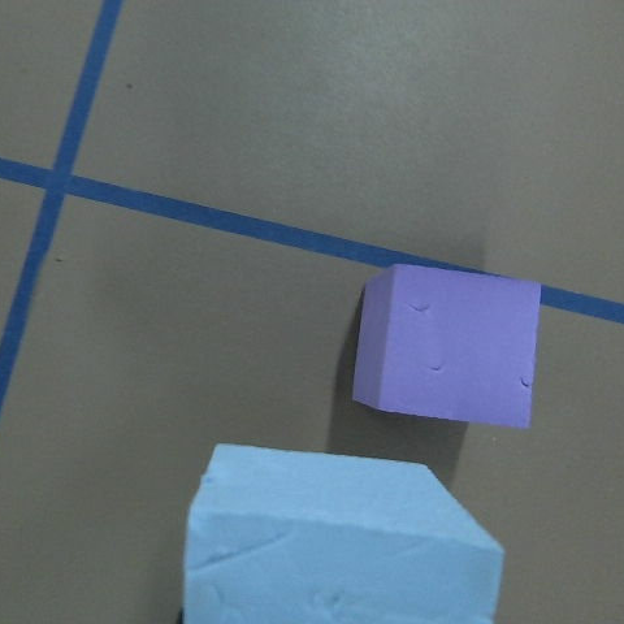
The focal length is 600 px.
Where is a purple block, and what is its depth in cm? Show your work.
Position in the image: (447, 337)
Endpoints: (360, 334), (535, 355)
Span in the image = sqrt((535 - 360)**2 + (355 - 334)**2) = 176 px
Real span ~ 7.2 cm
Distance = focal length * real span / span in the image = 600 * 7.2 / 176 = 24.5 cm
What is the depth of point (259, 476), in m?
0.152
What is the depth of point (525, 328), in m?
0.236
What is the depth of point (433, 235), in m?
0.297
